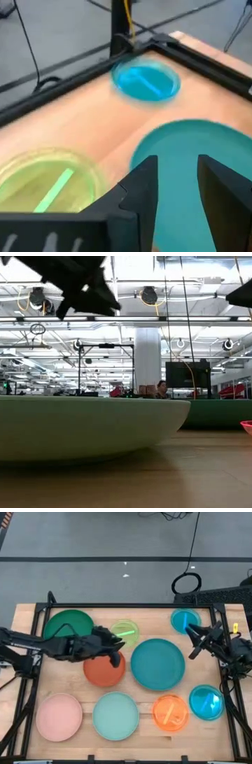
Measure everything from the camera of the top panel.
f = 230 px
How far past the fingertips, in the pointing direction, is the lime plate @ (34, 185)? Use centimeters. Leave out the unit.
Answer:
16.4
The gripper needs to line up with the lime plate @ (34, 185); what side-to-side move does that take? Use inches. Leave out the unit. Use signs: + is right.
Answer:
-6.9
